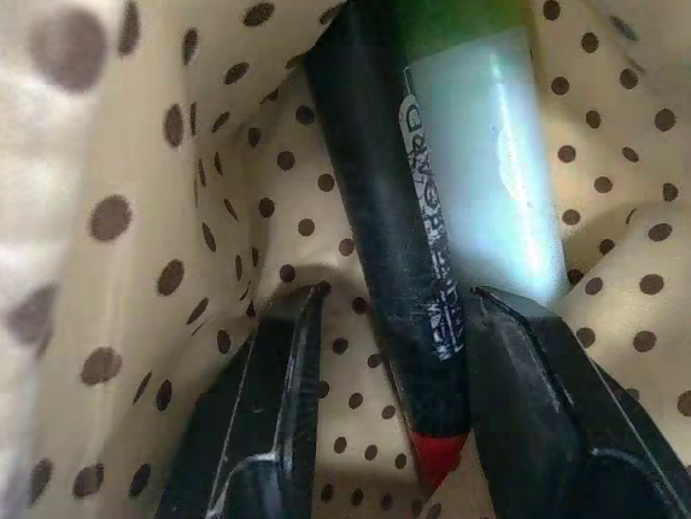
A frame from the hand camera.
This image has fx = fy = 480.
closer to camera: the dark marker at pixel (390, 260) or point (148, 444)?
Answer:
When the dark marker at pixel (390, 260) and point (148, 444) are compared by distance to the camera, the closer is point (148, 444).
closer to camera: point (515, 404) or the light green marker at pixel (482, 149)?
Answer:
When point (515, 404) and the light green marker at pixel (482, 149) are compared by distance to the camera, the closer is point (515, 404).
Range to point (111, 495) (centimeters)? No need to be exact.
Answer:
The distance between the lens and point (111, 495) is 6 centimeters.
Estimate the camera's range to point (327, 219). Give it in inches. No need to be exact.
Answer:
Relative to the camera, point (327, 219) sits at a depth of 4 inches.
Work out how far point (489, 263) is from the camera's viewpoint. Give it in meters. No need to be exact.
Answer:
In this image, the depth of point (489, 263) is roughly 0.10 meters.
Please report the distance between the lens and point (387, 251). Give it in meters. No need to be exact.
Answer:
Measured from the camera, point (387, 251) is 0.09 meters away.
